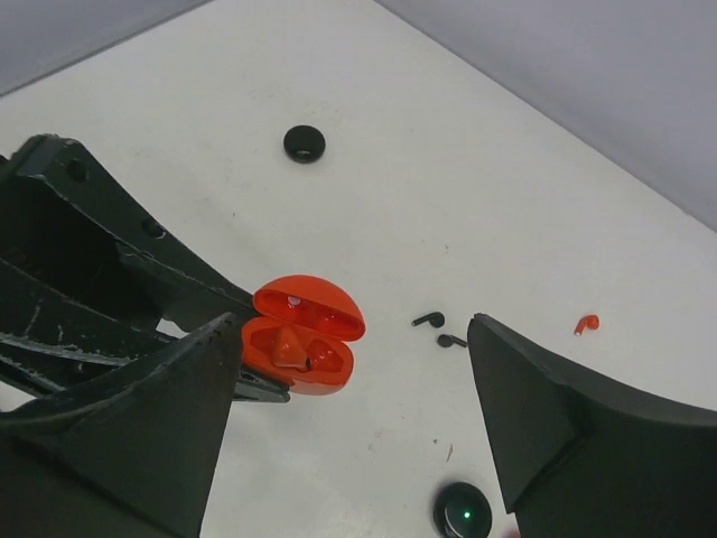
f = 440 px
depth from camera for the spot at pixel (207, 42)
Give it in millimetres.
581 millimetres.

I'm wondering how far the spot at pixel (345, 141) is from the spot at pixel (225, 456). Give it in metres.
0.375 metres.

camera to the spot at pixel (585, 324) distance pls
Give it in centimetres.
47.3 centimetres.

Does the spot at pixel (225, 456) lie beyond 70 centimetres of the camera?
No.

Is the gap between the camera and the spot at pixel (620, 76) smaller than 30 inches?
Yes.

